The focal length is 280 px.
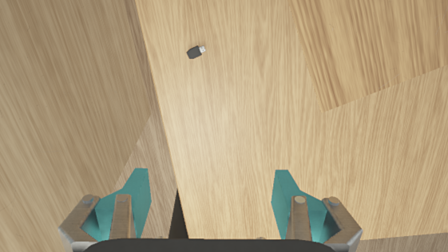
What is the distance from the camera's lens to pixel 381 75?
16.16 inches

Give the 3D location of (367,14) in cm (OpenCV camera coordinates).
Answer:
(18.5, -14.4, 37.4)

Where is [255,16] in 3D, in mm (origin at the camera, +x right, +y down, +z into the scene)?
(41, -143, 370)

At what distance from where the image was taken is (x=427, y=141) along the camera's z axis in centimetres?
46.1

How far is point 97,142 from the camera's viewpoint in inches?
29.40

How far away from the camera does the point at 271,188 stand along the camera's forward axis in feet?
1.614

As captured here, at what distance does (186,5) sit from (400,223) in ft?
1.773

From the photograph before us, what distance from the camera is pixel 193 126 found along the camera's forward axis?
0.435 meters

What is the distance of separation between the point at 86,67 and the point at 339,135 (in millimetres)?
640

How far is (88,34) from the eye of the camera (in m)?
0.767

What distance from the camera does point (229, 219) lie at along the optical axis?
0.519 meters

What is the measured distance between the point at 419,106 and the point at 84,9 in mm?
807

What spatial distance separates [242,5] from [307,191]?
0.327m

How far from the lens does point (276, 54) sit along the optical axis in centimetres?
39.3

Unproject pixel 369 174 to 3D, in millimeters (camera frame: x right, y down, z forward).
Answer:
(248, 85, 486)

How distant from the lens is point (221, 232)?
53.3 cm

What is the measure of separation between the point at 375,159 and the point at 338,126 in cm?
9.7
